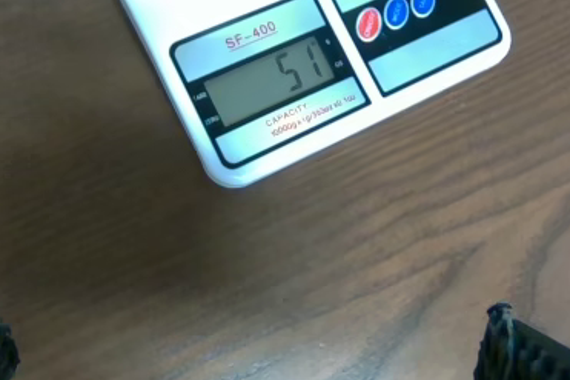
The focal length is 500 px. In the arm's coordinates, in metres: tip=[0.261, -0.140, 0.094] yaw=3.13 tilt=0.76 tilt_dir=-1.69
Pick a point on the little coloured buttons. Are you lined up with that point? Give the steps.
Little coloured buttons: at (395, 10)
Spot straight below the gripper: (218, 335)
Offset right in the picture ≈ 0.071 m
Offset up in the picture ≈ 0.135 m
Picture right, in the arm's axes = (cos(yaw), sin(yaw)) = (cos(3.13), sin(3.13)) = (-1.000, 0.012)
Picture up, in the arm's axes = (-sin(yaw), cos(yaw)) = (-0.012, -1.000)
Move = offset right × picture right + offset up × picture up = 0.071 × (-1.000, 0.012) + 0.135 × (-0.012, -1.000) = (-0.073, -0.134) m
Goal = tip + move = (0.261, -0.140) + (-0.073, -0.134) = (0.188, -0.274) m
Distance to move = √((-0.073)² + (-0.134)²) = 0.153 m
Lined up (within 0.02 m)? 0.153 ≥ 0.02, so no
